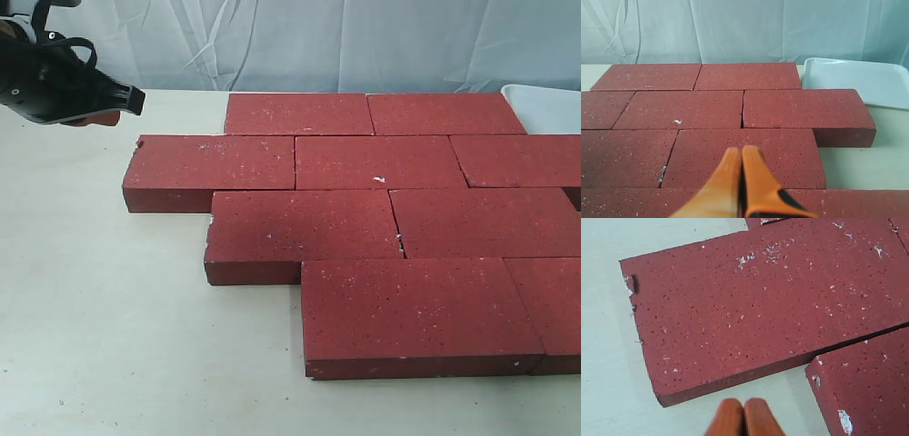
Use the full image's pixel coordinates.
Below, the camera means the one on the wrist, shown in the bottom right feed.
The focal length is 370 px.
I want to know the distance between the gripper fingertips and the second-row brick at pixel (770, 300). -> Looks like 19 centimetres.
